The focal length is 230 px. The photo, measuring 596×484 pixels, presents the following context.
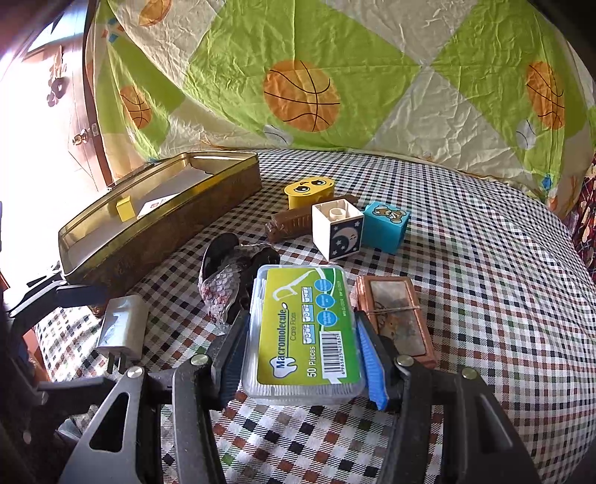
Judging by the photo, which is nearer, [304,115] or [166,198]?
[166,198]

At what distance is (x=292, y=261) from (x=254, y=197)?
142mm

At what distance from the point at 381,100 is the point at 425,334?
40.1 cm

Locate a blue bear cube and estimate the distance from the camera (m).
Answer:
(386, 225), 0.184 m

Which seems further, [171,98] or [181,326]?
[171,98]

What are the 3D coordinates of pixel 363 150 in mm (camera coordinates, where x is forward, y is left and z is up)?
(415, -126, 214)

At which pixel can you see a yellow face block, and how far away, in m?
(308,192), 0.229 m

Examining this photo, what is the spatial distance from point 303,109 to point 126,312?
436mm

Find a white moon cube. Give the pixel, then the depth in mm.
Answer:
(338,233), 171 mm

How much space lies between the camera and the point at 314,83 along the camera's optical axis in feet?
1.117

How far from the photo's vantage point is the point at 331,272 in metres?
0.128

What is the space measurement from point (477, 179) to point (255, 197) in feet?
1.395

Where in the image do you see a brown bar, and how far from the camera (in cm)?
[288, 225], 20.6 cm

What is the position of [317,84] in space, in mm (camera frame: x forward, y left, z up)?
(341, -32, 322)

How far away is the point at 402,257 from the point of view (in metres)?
0.192

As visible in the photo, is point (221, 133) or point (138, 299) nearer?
point (138, 299)

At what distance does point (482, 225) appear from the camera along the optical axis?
0.750 feet

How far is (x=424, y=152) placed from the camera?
368 mm

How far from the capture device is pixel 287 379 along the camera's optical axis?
8.3 cm

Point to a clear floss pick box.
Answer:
(304, 332)

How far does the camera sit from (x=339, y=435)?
0.294 ft

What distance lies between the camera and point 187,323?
14.7 cm

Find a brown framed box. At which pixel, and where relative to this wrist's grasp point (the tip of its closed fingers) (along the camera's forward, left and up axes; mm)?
(395, 316), offset (-3, -56, 0)
